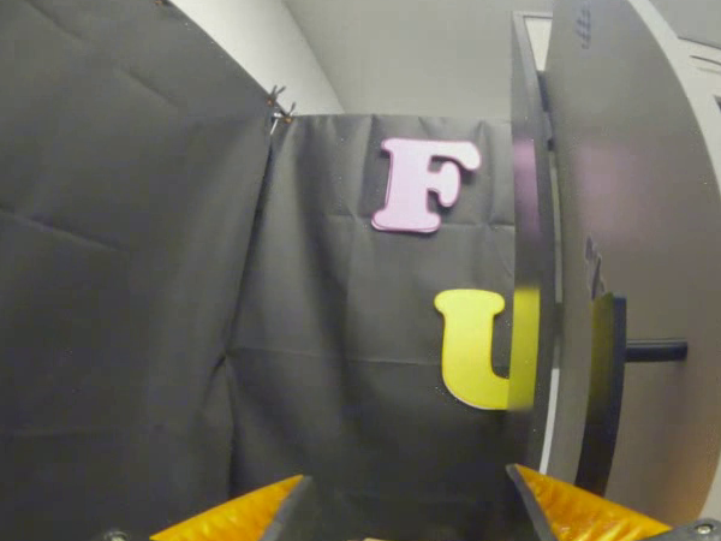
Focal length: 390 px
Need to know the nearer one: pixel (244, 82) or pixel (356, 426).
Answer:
pixel (356, 426)
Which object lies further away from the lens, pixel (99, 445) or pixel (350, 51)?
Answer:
pixel (350, 51)
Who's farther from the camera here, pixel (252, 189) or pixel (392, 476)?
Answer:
pixel (252, 189)
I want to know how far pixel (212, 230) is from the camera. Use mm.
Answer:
957
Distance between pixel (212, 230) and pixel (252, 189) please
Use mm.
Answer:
252
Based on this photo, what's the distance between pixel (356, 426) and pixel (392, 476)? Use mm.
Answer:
182
